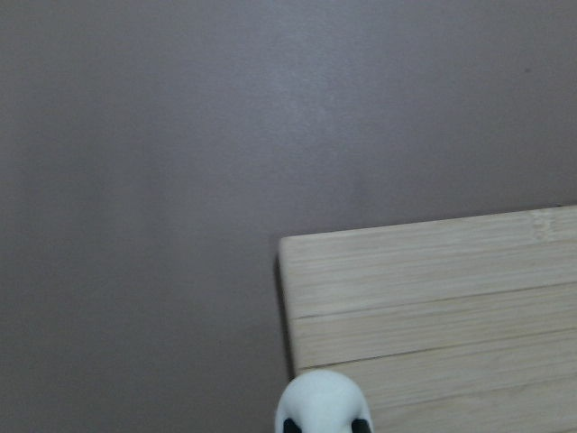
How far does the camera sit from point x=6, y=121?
23.5 cm.
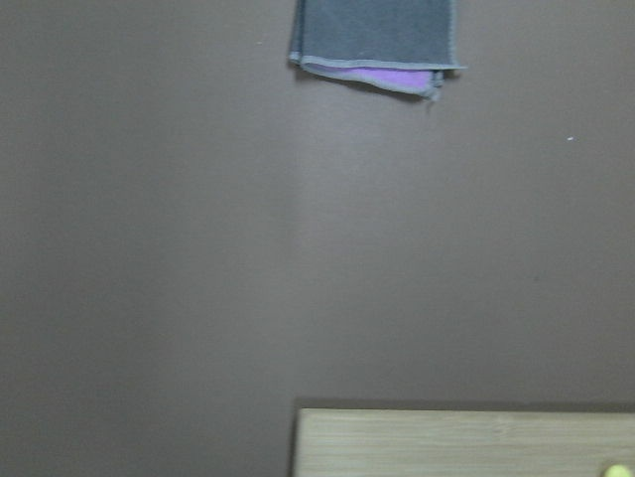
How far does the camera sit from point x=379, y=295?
34.3 cm.
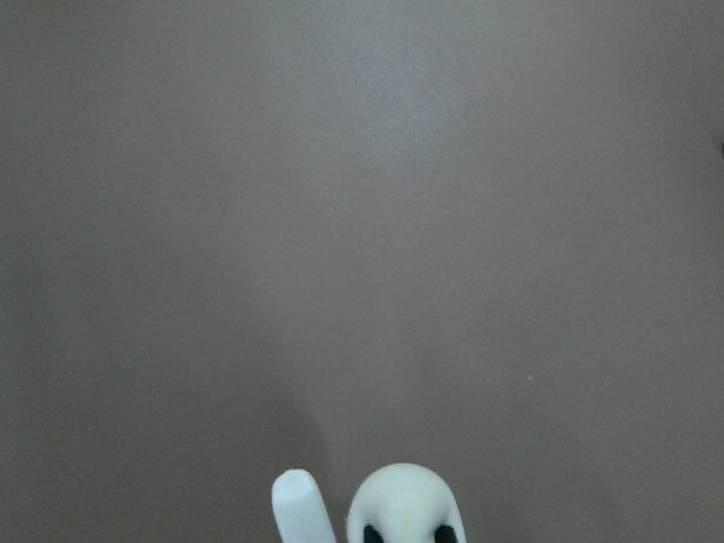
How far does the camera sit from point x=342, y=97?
30.6 cm.
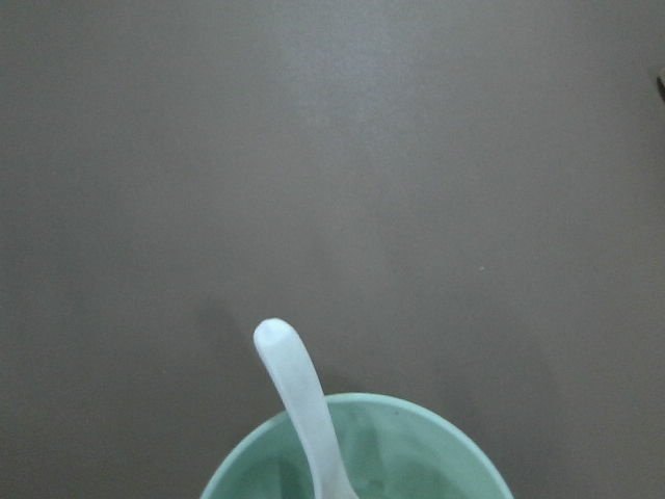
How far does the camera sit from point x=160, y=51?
30.1 cm.
